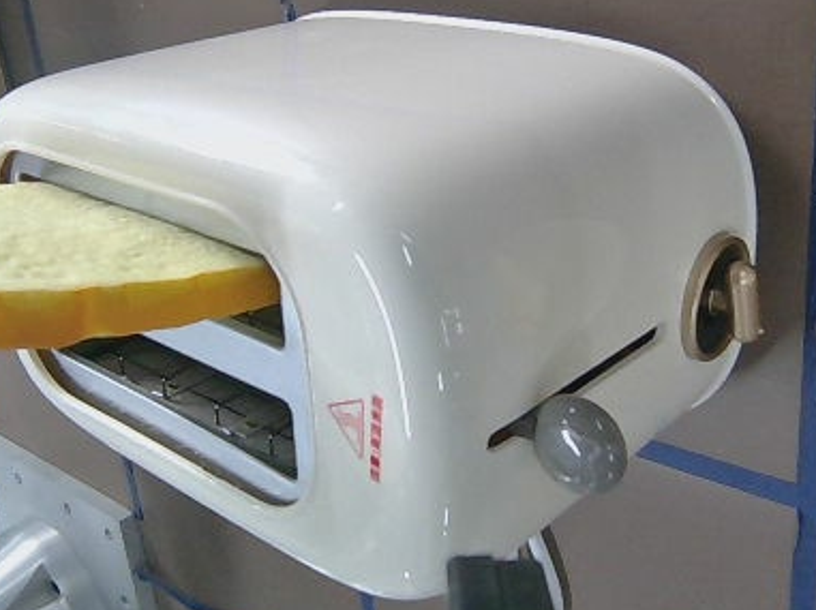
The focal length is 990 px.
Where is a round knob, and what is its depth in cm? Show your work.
Position in the image: (577, 437)
Endpoints: (580, 399), (580, 491)
Apparent size = 491 - 399 = 92 px
True size ~ 2.1 cm
Distance = focal length * true size / apparent size = 990 * 2.1 / 92 = 22.6 cm
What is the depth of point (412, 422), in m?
0.226
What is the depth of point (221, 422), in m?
0.298
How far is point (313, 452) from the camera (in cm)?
25.6
